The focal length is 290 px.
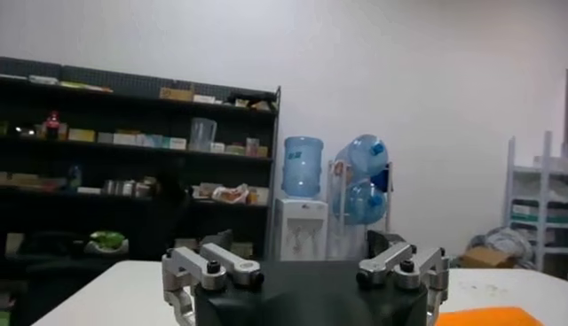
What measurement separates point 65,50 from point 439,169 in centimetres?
294.4

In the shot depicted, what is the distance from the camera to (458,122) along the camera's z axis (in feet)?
8.18

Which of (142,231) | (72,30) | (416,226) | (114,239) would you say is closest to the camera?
(142,231)

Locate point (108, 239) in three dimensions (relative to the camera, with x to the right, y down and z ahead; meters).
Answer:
(-1.055, 0.438, 1.713)

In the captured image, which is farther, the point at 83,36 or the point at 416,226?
the point at 416,226

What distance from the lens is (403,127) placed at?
2.40 metres

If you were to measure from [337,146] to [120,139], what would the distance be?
1.52 metres

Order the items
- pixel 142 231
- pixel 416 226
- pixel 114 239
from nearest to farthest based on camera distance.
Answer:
pixel 142 231
pixel 114 239
pixel 416 226

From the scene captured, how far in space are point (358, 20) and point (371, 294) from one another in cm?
256.9

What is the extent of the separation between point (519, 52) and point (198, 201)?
3.06 meters

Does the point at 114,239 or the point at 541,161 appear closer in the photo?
the point at 114,239

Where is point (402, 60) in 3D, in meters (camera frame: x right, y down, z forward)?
(0.959, -0.870, 2.401)

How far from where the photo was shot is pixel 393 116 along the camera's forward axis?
238.0 cm

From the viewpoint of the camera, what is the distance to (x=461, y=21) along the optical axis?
251.5 centimetres

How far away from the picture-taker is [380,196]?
6.022 feet

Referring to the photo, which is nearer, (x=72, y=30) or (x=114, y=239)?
(x=114, y=239)

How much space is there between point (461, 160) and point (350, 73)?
4.029 ft

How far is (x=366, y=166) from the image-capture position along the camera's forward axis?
1863mm

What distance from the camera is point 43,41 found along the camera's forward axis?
6.294 feet

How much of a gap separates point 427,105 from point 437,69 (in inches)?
13.08

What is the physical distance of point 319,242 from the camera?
6.123 feet

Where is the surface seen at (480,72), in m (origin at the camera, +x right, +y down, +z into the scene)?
(1.707, -0.823, 2.540)

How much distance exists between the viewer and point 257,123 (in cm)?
214.1
